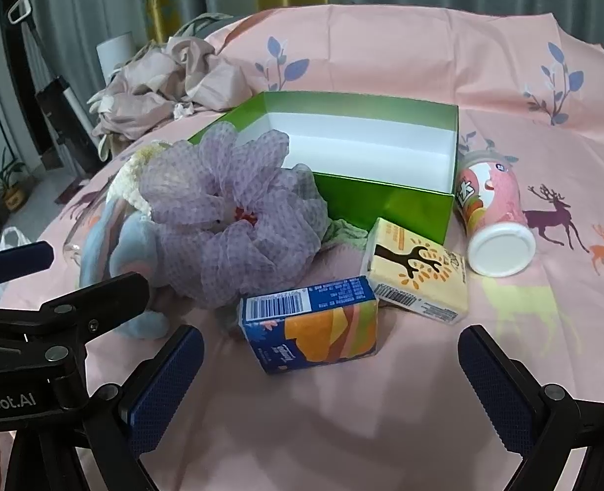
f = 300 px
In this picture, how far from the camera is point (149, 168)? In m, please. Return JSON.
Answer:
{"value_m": 0.17}
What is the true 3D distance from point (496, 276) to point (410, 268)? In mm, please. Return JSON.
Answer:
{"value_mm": 93}
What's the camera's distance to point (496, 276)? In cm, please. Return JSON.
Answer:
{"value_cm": 21}
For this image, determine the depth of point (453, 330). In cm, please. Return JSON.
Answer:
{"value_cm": 18}
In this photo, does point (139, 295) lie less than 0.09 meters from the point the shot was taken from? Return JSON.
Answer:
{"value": false}
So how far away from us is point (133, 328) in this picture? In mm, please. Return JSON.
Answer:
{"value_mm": 197}
